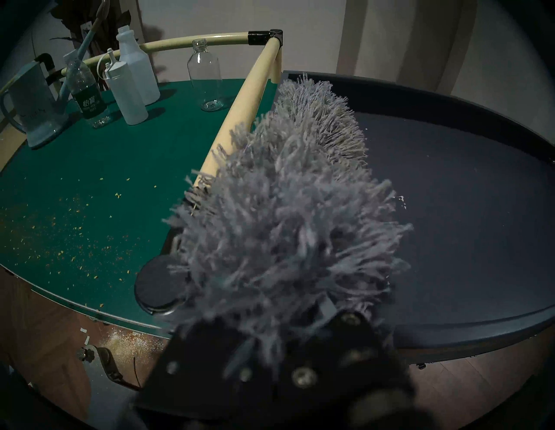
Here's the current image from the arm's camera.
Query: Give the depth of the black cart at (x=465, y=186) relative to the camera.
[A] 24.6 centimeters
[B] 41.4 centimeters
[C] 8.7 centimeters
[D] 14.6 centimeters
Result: A
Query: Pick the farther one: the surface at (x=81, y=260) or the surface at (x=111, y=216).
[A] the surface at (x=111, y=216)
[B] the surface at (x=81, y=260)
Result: A
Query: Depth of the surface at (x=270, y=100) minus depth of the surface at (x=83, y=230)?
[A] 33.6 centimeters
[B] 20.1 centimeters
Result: B
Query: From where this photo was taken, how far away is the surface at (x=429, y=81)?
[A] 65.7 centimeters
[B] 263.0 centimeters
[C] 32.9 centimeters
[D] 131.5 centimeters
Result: D
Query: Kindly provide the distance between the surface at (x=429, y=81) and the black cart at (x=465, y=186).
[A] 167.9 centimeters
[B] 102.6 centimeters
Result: A
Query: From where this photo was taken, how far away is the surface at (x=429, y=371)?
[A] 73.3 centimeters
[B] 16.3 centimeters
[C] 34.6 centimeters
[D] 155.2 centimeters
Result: A
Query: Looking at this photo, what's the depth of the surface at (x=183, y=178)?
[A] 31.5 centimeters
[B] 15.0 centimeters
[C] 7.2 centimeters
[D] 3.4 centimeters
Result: A
